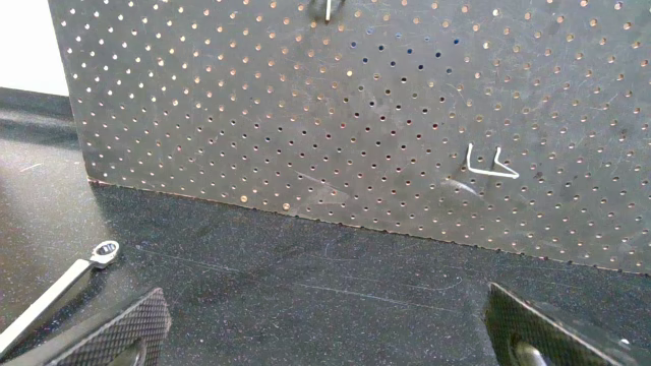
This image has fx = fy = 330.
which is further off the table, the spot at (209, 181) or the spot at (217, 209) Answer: the spot at (209, 181)
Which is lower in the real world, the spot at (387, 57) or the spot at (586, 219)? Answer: the spot at (586, 219)
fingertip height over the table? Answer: around 0.154 metres
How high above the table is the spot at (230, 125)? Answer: around 0.099 metres
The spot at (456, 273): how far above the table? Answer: around 0.000 metres
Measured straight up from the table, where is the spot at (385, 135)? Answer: around 0.112 metres
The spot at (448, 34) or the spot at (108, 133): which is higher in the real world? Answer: the spot at (448, 34)
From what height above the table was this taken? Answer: around 0.233 metres
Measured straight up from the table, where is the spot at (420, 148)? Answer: around 0.104 metres
